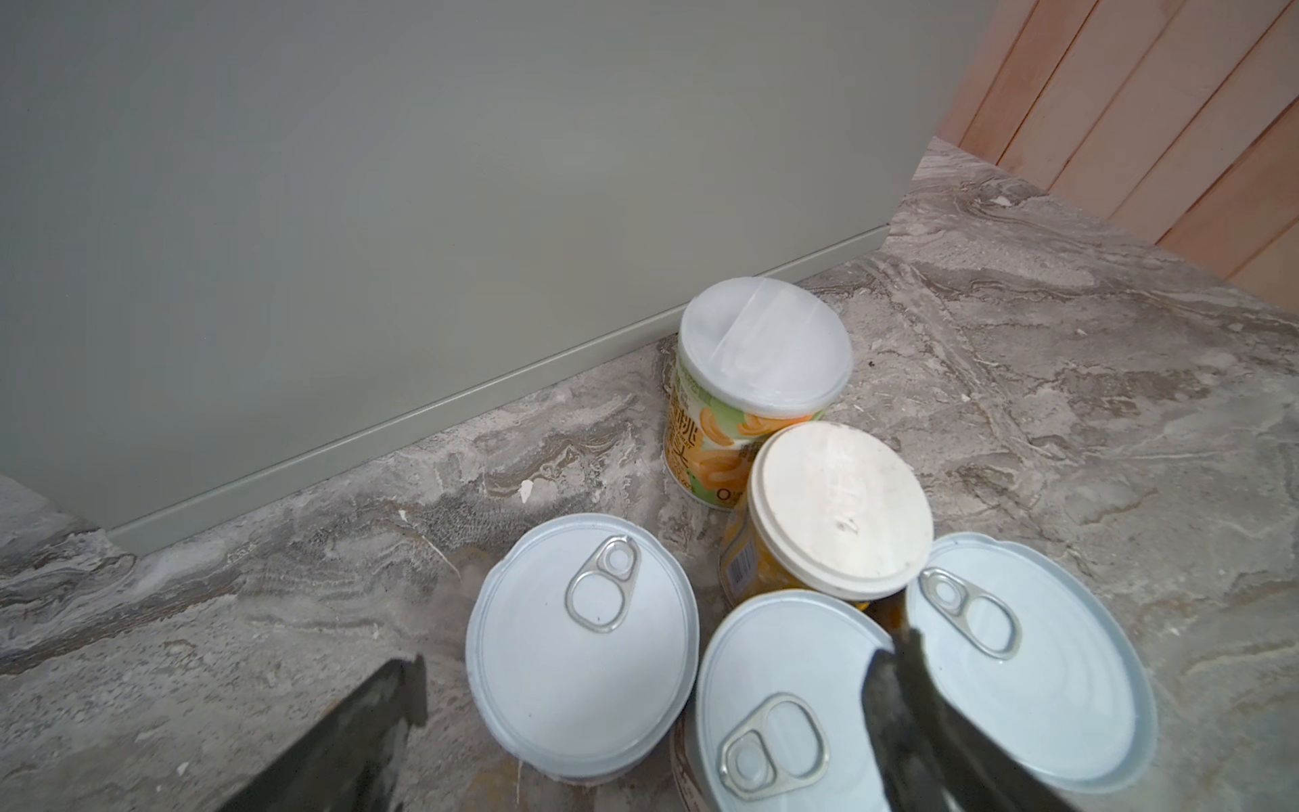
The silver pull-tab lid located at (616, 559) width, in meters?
Around 0.020 meters across.
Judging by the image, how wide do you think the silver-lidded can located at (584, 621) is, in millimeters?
About 74 millimeters across.
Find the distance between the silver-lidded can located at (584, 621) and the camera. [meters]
I'd estimate 0.151 meters.
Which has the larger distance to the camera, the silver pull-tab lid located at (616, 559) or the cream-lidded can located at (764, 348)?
The cream-lidded can is the farther one.
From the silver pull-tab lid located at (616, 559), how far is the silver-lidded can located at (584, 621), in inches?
About 0.9 inches.
